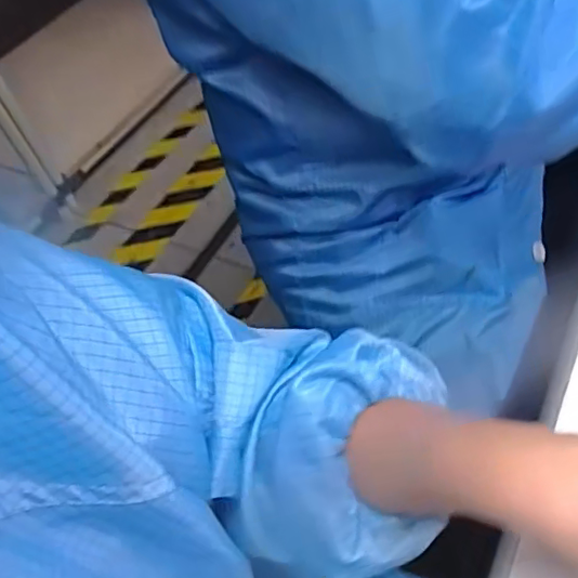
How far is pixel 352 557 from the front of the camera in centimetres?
27.2

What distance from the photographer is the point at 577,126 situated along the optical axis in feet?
1.239

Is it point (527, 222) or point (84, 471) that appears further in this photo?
point (527, 222)

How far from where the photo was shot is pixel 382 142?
546 millimetres

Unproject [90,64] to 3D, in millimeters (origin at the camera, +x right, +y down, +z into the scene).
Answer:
(-477, -566, 1906)

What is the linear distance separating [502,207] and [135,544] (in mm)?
483

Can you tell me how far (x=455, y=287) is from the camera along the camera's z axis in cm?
56.8

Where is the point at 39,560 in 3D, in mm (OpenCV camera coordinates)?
(-82, 96, 224)

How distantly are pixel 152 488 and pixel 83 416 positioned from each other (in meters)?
0.045

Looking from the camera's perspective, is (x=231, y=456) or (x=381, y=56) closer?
(x=231, y=456)

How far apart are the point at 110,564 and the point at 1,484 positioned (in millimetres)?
56

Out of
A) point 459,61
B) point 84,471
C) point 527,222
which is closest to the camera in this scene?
point 84,471

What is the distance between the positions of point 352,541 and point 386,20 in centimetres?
28.0

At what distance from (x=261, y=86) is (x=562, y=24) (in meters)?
0.266

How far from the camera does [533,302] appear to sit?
0.573m

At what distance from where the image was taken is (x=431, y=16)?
0.346m

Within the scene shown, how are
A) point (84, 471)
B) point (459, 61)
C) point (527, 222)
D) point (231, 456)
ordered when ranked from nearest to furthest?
point (84, 471), point (231, 456), point (459, 61), point (527, 222)

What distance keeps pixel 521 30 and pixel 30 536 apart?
1.080ft

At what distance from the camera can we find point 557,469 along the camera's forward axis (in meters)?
0.217

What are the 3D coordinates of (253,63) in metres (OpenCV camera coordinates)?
(-0.016, -0.172, 0.537)

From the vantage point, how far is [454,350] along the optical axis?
0.576m

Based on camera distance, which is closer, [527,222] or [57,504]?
[57,504]

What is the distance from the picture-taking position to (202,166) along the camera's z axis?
1.719m
